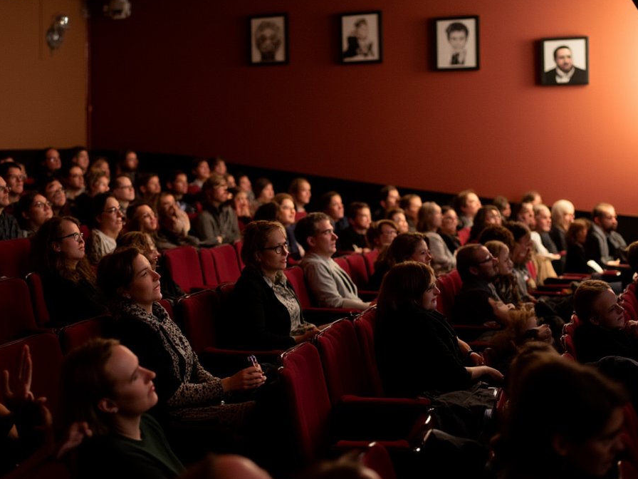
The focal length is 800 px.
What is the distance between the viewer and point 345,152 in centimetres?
887

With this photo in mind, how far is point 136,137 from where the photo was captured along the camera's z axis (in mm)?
9590

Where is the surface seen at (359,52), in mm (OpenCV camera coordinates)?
(433, -2019, 8657)

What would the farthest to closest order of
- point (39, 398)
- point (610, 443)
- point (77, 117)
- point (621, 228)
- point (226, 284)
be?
point (77, 117), point (621, 228), point (226, 284), point (39, 398), point (610, 443)

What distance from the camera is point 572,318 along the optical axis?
11.1ft

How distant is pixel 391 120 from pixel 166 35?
2902 millimetres

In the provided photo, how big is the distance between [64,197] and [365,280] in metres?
2.36

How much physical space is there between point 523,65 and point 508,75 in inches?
6.8

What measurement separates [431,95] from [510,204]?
4.66 ft

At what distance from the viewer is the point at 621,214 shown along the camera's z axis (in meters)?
8.09

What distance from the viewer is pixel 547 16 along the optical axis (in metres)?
8.08

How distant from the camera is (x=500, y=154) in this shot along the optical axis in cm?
839

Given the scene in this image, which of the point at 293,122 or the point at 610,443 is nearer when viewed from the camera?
the point at 610,443

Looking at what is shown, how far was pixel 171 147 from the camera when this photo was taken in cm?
953

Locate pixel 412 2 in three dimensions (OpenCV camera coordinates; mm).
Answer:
(980, -2483, 8425)

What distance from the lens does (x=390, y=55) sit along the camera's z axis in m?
8.57

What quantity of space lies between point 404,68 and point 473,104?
82cm

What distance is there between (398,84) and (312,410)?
21.6ft

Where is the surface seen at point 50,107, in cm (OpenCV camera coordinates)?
(-302, -148, 893)

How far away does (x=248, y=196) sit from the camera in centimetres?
779

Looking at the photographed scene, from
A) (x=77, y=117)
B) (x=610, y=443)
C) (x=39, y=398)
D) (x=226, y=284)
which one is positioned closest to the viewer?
(x=610, y=443)

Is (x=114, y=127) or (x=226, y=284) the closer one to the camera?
(x=226, y=284)

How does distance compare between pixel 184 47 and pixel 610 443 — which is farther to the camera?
pixel 184 47
